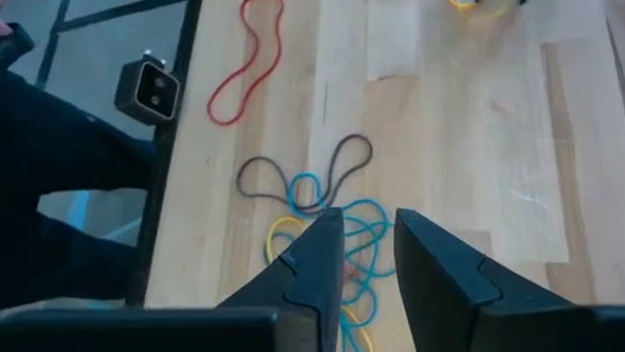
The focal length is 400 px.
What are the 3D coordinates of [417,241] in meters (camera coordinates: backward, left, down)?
(-0.084, -0.023, 0.014)

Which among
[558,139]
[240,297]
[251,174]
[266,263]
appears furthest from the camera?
[251,174]

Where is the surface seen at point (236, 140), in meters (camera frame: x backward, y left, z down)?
(-0.354, 0.066, -0.031)

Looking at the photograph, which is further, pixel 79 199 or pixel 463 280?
pixel 79 199

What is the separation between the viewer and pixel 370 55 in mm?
327

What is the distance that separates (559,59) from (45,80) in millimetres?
2336

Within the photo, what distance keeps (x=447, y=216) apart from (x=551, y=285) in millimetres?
73

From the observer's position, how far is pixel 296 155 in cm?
32.6

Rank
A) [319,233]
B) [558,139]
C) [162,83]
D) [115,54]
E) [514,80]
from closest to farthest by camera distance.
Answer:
[319,233]
[558,139]
[514,80]
[162,83]
[115,54]

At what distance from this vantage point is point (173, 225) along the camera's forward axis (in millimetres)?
354

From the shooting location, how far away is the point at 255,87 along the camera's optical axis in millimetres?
364

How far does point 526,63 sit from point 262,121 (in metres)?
0.214

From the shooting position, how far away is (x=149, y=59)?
36.6cm

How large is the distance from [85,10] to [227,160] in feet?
7.222

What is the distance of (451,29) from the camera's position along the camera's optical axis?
304 mm

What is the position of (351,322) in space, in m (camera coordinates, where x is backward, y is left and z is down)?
(-0.271, -0.027, 0.099)

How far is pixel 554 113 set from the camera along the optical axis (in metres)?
0.256

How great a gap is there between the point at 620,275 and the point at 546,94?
123 mm

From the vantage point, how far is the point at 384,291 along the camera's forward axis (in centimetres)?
26.8

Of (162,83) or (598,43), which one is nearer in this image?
(598,43)

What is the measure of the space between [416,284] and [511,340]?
0.036m

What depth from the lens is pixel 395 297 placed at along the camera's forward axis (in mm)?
264

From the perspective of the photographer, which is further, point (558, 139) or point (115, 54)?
point (115, 54)
